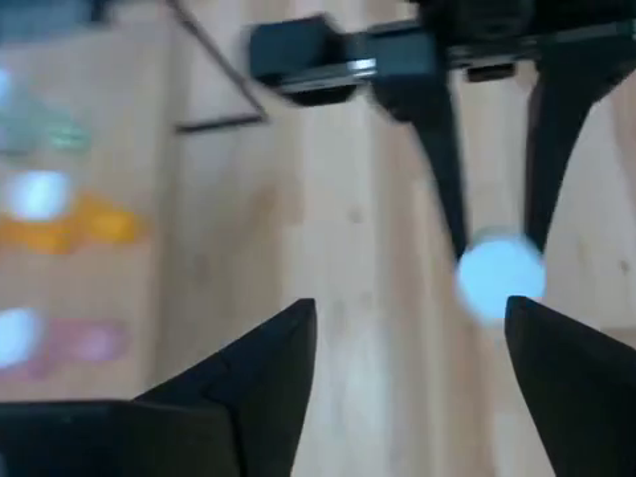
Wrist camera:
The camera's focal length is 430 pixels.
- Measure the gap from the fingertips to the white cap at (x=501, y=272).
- 0.075 meters
